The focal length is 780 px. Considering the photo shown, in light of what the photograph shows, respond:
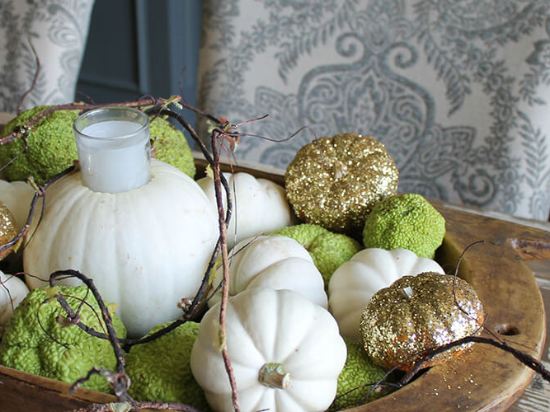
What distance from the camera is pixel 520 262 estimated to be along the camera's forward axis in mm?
647

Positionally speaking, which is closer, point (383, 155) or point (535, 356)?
point (535, 356)

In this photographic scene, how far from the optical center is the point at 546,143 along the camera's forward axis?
1.03 m

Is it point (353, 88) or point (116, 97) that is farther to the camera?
point (116, 97)

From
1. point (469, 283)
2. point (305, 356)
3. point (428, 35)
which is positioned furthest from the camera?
point (428, 35)

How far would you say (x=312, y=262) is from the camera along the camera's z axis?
616 mm

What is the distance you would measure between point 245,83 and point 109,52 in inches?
57.7

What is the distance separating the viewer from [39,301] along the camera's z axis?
0.53 m

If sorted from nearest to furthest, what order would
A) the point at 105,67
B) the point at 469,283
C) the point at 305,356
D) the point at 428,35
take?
1. the point at 305,356
2. the point at 469,283
3. the point at 428,35
4. the point at 105,67

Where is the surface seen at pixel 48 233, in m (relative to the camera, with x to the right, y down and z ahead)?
(-0.18, 0.02, 0.60)

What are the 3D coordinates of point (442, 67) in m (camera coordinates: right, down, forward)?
(0.22, -0.18, 1.05)

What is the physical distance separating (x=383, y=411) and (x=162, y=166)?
0.92 feet

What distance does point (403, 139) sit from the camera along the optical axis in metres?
1.09

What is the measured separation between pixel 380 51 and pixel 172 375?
673 millimetres

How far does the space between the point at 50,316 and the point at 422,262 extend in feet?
0.95

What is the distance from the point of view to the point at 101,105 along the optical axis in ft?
2.00

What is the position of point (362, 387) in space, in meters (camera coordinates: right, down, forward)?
(0.06, 0.13, 0.55)

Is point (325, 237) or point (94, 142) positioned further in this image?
point (325, 237)

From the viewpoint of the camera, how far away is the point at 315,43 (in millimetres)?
1105

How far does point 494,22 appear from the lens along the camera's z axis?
3.38ft

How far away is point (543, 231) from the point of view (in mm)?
701

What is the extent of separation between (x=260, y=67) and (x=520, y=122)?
36cm

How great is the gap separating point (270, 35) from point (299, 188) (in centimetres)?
49
